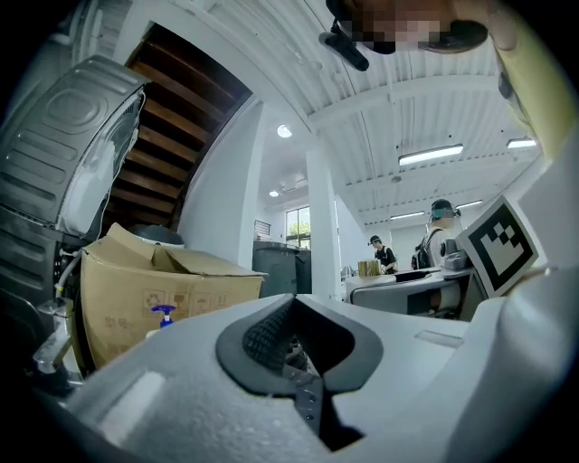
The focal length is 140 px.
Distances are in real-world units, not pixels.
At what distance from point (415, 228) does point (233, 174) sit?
5.385m

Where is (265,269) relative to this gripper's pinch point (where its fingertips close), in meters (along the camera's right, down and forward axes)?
(-0.192, 0.235, 0.853)

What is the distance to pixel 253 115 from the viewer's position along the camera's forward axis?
3.607 feet

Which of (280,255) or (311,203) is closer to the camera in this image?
(280,255)

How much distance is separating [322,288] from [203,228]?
4.011 feet

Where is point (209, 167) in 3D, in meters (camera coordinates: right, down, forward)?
(-0.994, -0.757, 1.442)

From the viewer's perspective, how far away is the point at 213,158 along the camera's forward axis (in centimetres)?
147.2

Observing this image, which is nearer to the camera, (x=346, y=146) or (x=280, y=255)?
(x=280, y=255)

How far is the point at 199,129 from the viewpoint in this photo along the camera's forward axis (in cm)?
112.5

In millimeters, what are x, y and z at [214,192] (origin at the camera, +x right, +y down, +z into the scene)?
(-670, -331, 1093)

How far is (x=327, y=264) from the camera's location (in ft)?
4.112

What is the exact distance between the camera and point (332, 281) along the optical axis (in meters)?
1.193

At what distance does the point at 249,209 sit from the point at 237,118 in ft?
4.968

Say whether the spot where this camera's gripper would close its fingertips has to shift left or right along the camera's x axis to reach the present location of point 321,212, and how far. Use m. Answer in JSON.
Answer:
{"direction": "right", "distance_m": 0.317}

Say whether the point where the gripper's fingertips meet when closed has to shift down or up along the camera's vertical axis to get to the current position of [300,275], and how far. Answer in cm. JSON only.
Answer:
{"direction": "down", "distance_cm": 45.7}

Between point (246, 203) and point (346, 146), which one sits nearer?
point (246, 203)

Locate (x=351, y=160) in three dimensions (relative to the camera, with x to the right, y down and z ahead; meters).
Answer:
(1.099, -1.257, 2.209)

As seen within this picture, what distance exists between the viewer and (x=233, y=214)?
2.586 feet

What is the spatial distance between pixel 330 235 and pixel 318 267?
1.090 ft

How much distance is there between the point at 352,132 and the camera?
5.368ft

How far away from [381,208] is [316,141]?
352.2 centimetres

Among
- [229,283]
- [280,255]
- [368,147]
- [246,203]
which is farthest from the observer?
[368,147]

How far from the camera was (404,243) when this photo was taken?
3.809 m

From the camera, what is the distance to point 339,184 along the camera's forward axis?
268.8 centimetres

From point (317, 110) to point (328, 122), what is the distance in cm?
23.4

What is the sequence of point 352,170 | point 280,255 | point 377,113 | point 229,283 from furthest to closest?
point 352,170 → point 377,113 → point 280,255 → point 229,283

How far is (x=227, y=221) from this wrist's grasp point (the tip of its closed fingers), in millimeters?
829
